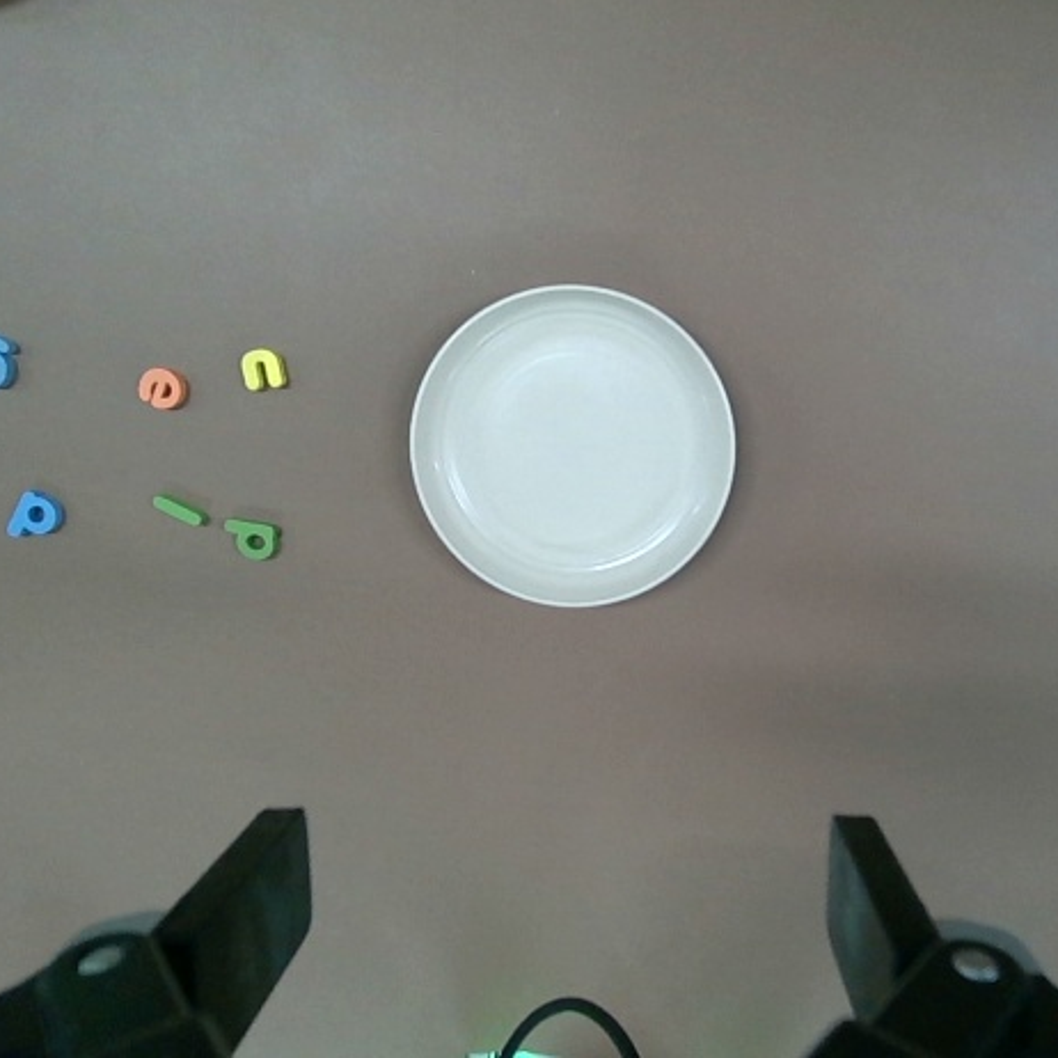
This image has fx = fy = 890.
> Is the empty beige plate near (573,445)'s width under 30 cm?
Yes
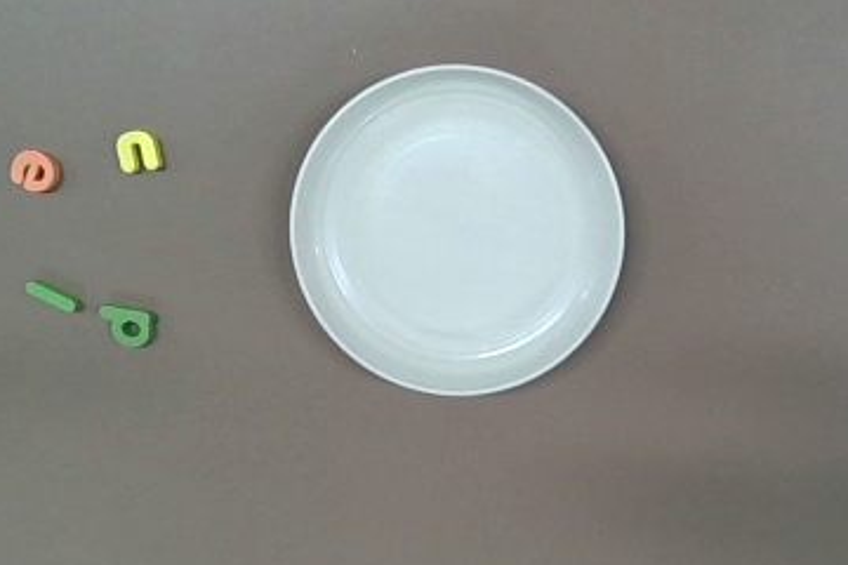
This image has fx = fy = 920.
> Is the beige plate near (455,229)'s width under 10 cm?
No
